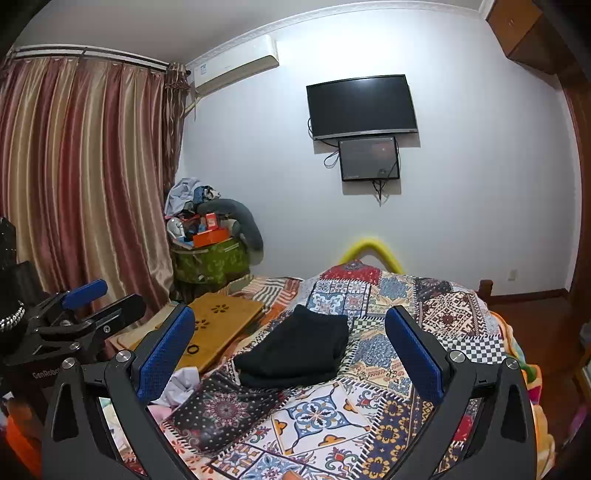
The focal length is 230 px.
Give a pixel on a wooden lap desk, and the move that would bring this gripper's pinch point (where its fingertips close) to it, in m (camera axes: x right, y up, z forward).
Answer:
(218, 321), offset (-0.273, -0.255, 0.687)

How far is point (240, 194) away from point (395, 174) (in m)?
1.226

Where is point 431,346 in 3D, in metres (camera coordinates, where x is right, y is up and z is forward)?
(0.062, -0.044, 0.079)

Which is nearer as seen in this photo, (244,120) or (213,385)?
(213,385)

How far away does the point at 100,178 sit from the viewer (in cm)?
115.6

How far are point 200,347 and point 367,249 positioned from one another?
128.3cm

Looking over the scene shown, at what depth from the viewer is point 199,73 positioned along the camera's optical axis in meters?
1.562

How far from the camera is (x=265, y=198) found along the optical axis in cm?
178.8

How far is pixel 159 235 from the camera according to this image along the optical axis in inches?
64.67

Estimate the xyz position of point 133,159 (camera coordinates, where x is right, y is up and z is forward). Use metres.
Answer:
(-1.234, 0.685, 1.413)

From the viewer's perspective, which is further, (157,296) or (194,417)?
(157,296)

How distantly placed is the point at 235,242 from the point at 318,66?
154.8 centimetres

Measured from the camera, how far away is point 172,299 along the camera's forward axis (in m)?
1.647

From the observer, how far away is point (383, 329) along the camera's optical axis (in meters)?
0.561

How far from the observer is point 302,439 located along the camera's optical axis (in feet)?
0.819

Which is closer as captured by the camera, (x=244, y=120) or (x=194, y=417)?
(x=194, y=417)

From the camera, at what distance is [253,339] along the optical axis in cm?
67.0

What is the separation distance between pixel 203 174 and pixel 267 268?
106.0 cm
